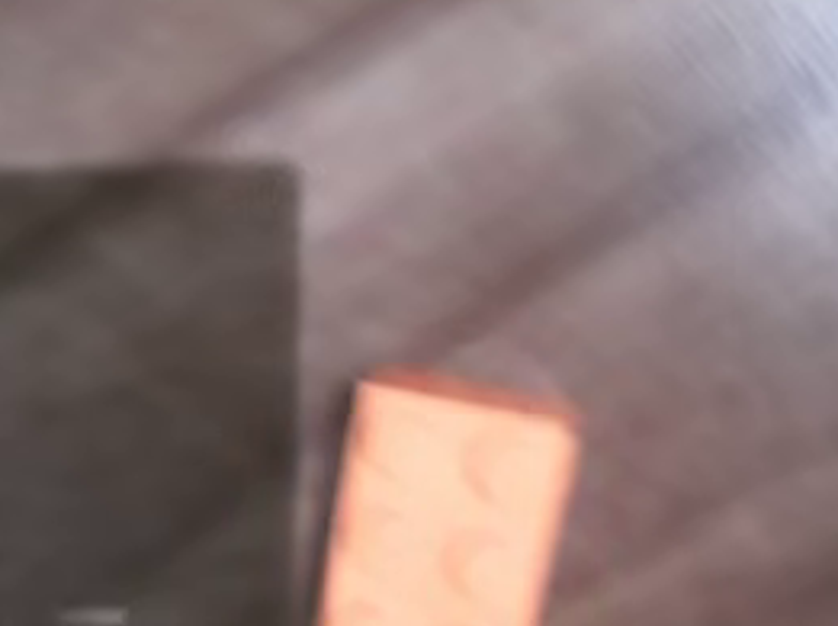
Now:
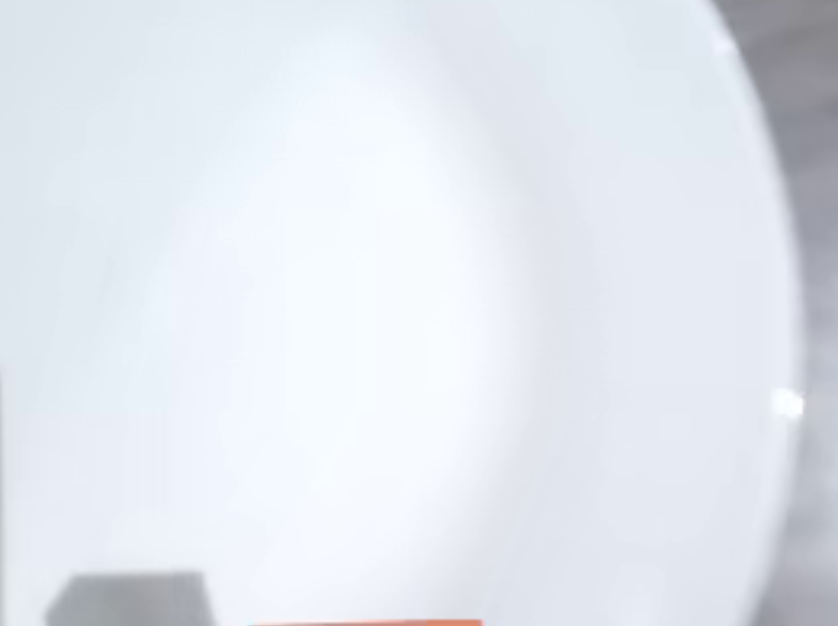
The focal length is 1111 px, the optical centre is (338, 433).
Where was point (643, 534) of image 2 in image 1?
out of view
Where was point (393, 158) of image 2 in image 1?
out of view
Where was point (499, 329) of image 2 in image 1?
out of view
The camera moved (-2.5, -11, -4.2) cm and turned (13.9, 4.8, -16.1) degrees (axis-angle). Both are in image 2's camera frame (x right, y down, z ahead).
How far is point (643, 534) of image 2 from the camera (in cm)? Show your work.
In image 1: out of view, so can't triangulate
Estimated depth ≈ 14.3 cm
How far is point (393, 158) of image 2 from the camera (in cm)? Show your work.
In image 1: out of view, so can't triangulate
Estimated depth ≈ 16.8 cm
